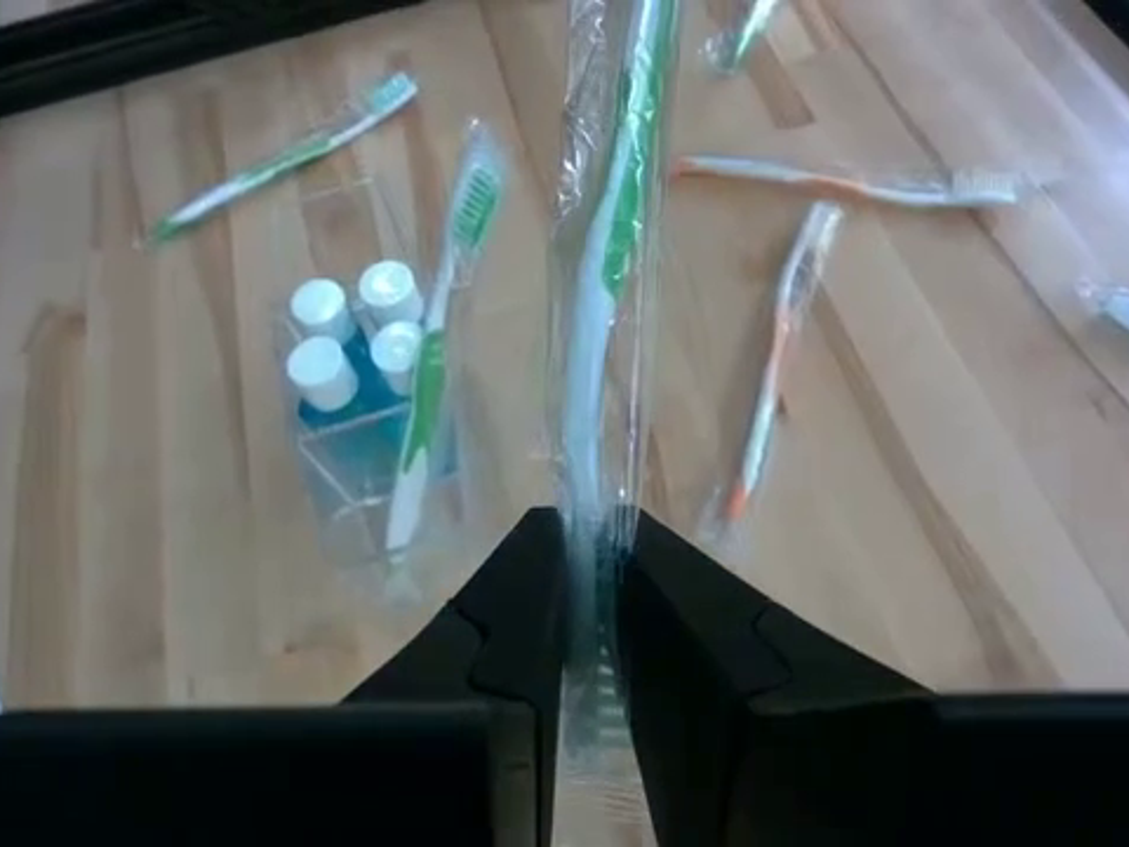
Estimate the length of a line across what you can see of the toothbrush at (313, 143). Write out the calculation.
Actual size ~ 19.0 cm
Edge pixels: (154, 244), (413, 82)
Apparent size = sqrt((413 - 154)**2 + (244 - 82)**2) = 305 px
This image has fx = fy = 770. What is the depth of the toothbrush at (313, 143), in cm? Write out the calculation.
Depth = focal length * actual size / apparent size = 770 * 19.0 / 305 = 48.0 cm
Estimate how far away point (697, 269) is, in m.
0.406
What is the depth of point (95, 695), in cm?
34.3
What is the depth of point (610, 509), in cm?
9.9
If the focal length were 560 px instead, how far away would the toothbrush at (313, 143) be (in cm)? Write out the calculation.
Depth = focal length * actual size / apparent size = 560 * 19.0 / 305 = 34.9 cm
